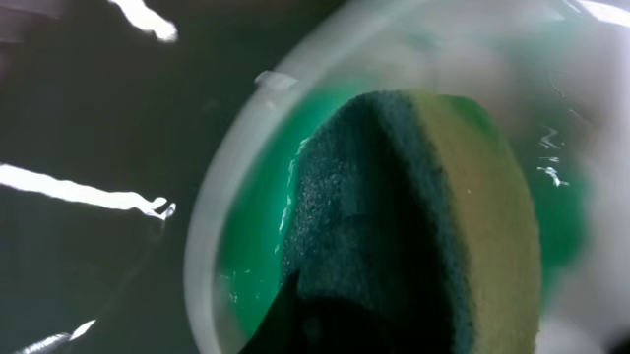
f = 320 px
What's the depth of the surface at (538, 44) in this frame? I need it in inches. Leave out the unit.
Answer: 4.0
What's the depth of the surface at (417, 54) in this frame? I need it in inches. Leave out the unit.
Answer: 3.8
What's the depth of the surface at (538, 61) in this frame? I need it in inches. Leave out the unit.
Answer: 4.1
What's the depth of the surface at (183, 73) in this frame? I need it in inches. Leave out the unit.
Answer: 3.2
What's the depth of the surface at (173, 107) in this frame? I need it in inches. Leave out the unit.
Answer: 3.3
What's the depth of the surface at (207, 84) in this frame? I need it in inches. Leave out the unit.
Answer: 3.3
